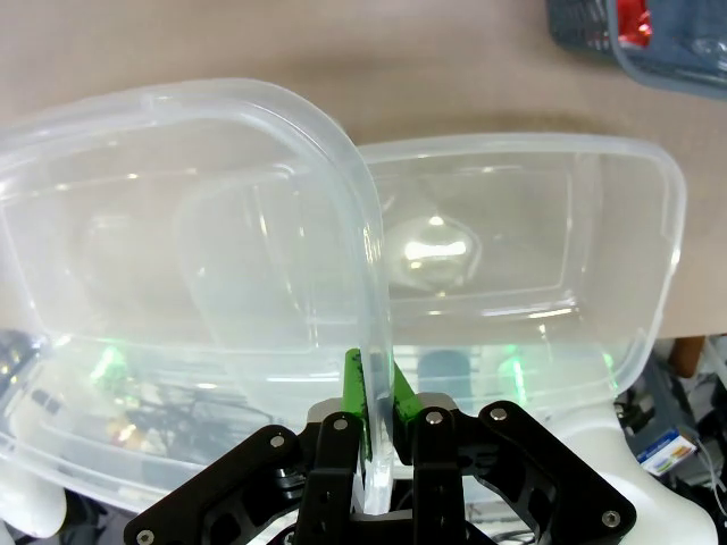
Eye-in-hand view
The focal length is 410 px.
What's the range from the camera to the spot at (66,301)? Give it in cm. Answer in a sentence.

The range from the camera to the spot at (66,301) is 34.8 centimetres.

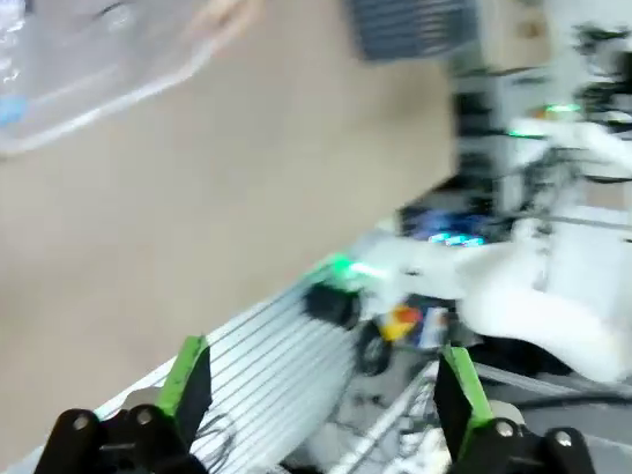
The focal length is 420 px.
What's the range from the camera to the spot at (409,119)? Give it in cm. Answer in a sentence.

The range from the camera to the spot at (409,119) is 81.7 centimetres.

